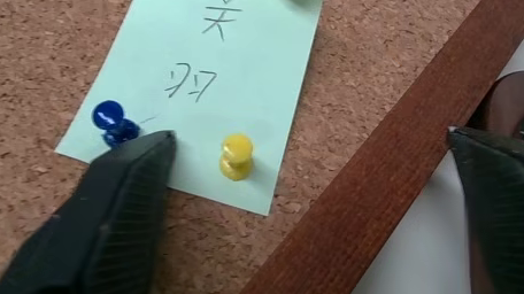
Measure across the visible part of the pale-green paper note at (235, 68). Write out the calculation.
Real size ≈ 5.2 cm
Opposite edges: (119, 33), (301, 88)
Apparent size = √((301 - 119)² + (88 - 33)²) = 190 px
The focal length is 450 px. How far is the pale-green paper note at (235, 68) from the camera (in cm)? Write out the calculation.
Distance from the camera = focal length · real size / apparent size = 450 · 5.2 / 190 = 12.3 cm
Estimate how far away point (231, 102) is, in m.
0.116
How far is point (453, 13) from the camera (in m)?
0.148
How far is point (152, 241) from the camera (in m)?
0.086
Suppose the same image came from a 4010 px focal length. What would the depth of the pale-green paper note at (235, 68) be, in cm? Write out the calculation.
Distance from the camera = focal length · real size / apparent size = 4010 · 5.2 / 190 = 109.7 cm
